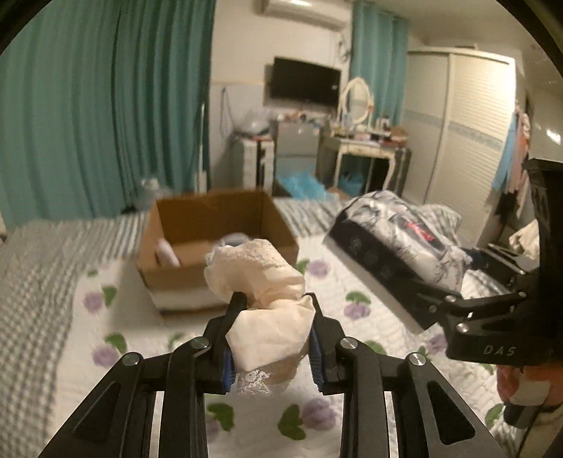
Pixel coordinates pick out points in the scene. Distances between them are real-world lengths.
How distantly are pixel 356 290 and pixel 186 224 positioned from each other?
13.58 inches

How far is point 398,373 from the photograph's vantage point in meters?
0.060

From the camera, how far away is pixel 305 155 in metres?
1.945

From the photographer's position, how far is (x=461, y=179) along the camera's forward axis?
1805mm

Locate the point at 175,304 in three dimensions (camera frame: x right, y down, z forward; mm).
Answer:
(-149, 105, 287)

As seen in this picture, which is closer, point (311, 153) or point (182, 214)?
point (182, 214)

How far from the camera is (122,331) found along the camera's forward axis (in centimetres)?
26.0

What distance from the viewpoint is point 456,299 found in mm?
107

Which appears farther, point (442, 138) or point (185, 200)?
point (442, 138)

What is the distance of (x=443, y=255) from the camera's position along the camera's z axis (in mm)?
143

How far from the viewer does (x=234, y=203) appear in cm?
43.7

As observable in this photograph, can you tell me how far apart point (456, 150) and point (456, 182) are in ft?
1.095

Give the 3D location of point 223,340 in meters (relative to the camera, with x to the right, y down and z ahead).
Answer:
(-0.022, 0.042, 0.079)

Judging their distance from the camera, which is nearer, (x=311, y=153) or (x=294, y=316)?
(x=294, y=316)

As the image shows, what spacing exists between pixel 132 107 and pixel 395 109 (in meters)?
2.841

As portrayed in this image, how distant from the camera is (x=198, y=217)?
0.424 meters

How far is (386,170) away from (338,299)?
7.716 ft

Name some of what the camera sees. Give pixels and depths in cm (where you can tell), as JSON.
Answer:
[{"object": "open cardboard box", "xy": [193, 276], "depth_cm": 26.7}, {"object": "grey checked blanket", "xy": [16, 307]}]
